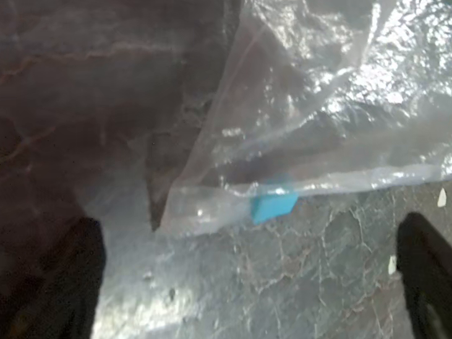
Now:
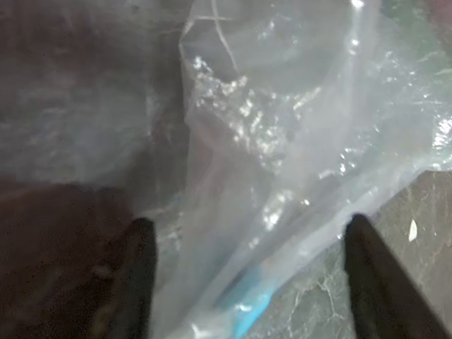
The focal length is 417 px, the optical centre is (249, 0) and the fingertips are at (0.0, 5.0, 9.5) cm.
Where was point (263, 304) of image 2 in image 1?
[288, 200]
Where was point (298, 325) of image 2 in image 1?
[331, 239]
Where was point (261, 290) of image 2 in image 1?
[284, 186]
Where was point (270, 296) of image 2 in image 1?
[297, 196]
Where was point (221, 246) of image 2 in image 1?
[248, 130]
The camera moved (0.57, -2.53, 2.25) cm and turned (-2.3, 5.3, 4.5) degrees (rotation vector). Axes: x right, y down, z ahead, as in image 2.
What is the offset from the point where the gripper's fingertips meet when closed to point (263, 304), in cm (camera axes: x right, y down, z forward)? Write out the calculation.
Match in image 1: (288, 200)
Lens distortion: small
With the camera's turn undone = (288, 200) rotated by (2.3, -5.3, -4.5) degrees = (264, 177)
Shift in y = 177 - 304 = -127 px
Pixels from centre = 177 - 0 = 177 px
Depth = (focal length * move down - pixels from centre * move ahead) / shift = (417 * (-2.53) - 177 * 2.25) / (-127) = (-1055.01 - 398.25) / (-127) = -1453.26 / (-127) = 11.4 cm
Right of the camera ≈ 0.4 cm
Down from the camera ≈ 7.8 cm
Offset = (right, down, depth) - fingertips = (0.4, 7.8, 11.4) - (0.0, 5.0, 9.5) = (0.4, 2.8, 1.9) cm
Between the fingers? no
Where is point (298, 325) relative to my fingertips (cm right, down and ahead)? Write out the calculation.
Match in image 1: (331, 239)
Lens distortion: small
With the camera's turn undone = (331, 239) rotated by (2.3, -5.3, -4.5) degrees = (307, 208)
Shift in y = 208 - 325 = -117 px
Pixels from centre = 208 - 0 = 208 px
Depth = (focal length * move down - pixels from centre * move ahead) / shift = (417 * (-2.53) - 208 * 2.25) / (-117) = (-1055.01 - 468) / (-117) = -1523.01 / (-117) = 13.0 cm
Right of the camera ≈ 1.6 cm
Down from the camera ≈ 9.5 cm
Offset = (right, down, depth) - fingertips = (1.6, 9.5, 13.0) - (0.0, 5.0, 9.5) = (1.6, 4.5, 3.5) cm
Between the fingers? no
